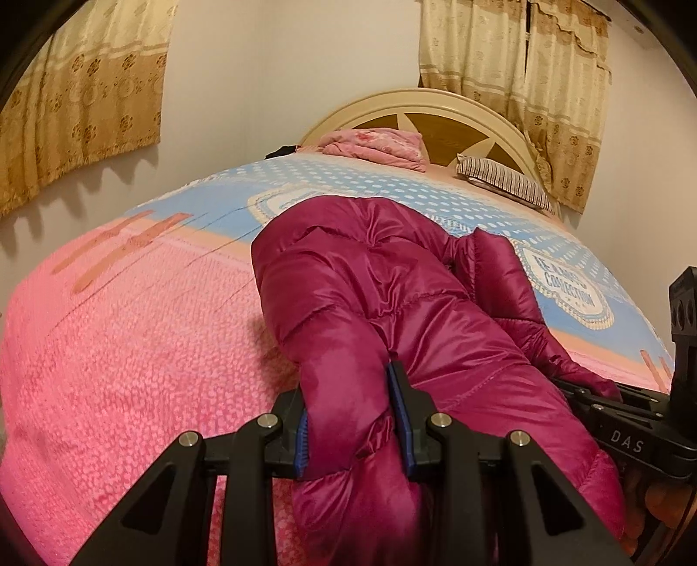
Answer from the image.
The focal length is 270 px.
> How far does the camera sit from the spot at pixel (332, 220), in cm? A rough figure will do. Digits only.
19
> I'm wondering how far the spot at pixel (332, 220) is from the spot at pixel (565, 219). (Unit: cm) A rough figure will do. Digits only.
213
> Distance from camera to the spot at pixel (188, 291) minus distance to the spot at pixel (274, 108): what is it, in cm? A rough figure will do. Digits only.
-131
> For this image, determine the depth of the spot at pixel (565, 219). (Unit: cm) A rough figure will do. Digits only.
148
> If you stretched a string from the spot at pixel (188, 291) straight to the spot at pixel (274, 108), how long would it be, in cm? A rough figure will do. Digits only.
199
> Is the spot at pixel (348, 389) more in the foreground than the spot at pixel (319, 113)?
Yes.
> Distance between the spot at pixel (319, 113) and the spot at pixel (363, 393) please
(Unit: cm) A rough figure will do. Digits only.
200
